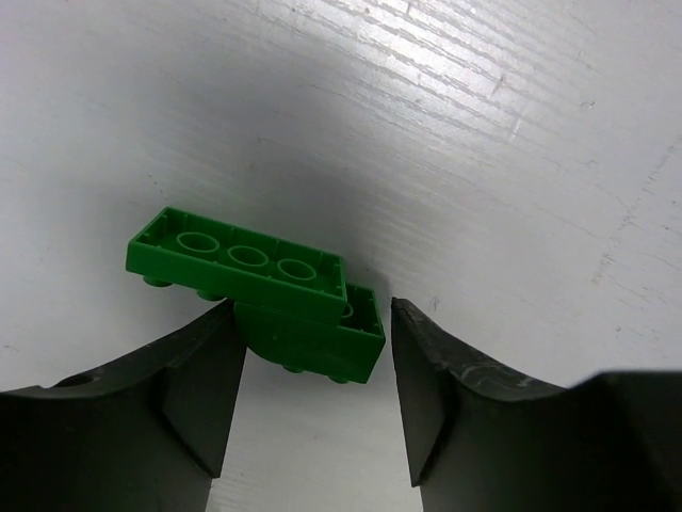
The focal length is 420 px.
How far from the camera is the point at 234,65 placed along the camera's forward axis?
0.125m

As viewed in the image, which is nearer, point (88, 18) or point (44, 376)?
point (88, 18)

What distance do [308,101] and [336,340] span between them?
7.5 cm

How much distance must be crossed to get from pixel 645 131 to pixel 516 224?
1.96 inches

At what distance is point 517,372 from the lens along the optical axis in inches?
3.22

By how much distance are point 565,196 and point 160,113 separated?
139 millimetres

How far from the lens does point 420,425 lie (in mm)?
98

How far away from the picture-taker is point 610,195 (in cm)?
14.6

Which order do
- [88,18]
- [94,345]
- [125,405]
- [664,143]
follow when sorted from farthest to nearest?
1. [94,345]
2. [664,143]
3. [88,18]
4. [125,405]

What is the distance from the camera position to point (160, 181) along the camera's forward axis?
13.9cm

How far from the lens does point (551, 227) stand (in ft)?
0.494

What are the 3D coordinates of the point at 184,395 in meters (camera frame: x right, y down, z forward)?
(-0.032, 0.029, 0.090)

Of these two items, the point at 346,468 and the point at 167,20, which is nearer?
the point at 167,20

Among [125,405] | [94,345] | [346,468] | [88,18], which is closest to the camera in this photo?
[125,405]

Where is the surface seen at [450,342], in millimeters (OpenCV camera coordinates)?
(28, 20, 99)

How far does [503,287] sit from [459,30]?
9.1cm

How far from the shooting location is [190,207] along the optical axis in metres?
0.143

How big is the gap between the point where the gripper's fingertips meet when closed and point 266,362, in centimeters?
4.0

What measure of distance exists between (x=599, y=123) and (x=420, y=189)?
6.2cm

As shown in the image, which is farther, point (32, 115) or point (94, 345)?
point (94, 345)

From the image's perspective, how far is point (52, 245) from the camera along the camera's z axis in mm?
147

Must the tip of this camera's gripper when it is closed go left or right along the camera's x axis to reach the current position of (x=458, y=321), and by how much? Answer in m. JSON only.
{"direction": "right", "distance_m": 0.055}

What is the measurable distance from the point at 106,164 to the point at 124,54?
0.035m

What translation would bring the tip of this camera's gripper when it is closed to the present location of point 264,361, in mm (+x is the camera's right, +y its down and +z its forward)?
(-23, 25, 22)

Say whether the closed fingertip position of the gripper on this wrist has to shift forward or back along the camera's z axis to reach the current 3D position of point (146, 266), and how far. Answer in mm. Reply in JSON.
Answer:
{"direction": "back", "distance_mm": 33}

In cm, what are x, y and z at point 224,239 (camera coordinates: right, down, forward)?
(-3.6, -0.7, 13.8)

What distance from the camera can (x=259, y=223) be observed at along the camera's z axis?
0.480ft
